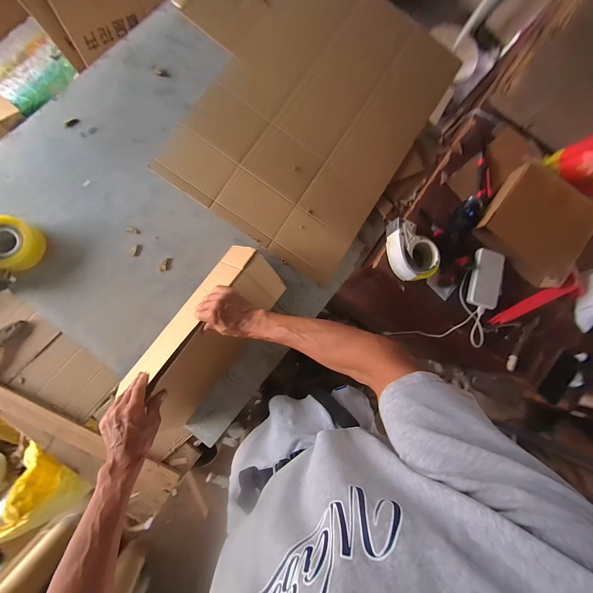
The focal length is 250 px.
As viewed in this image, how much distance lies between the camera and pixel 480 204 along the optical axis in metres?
0.724

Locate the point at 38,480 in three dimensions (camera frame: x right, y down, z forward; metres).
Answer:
(-0.611, 0.435, 0.593)

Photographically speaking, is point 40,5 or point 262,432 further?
point 40,5

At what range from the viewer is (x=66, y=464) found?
623mm

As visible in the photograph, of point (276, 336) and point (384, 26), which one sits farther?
point (384, 26)

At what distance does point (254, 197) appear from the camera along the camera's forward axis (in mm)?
721

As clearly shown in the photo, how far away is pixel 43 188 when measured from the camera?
666 millimetres

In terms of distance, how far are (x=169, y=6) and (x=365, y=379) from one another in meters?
1.174

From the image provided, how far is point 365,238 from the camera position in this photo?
30.57 inches

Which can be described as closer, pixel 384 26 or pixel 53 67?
pixel 384 26

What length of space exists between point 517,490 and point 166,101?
103.8cm

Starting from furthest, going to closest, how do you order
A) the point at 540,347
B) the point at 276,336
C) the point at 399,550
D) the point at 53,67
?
the point at 53,67
the point at 540,347
the point at 276,336
the point at 399,550

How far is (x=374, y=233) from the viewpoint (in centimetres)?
79.3

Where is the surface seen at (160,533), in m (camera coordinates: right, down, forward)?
(-0.678, 1.183, 1.247)

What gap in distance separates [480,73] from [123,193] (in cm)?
262.1

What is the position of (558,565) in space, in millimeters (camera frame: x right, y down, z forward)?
(151, 155, 144)

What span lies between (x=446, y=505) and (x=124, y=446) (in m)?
0.478

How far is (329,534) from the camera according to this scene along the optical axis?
207 millimetres

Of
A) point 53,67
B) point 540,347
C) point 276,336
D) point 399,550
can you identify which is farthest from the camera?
point 53,67

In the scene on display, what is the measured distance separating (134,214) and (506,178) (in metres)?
1.133

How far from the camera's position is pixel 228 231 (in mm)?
708

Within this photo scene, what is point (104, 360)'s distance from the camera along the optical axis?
638 mm

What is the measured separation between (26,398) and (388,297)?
101.2 centimetres
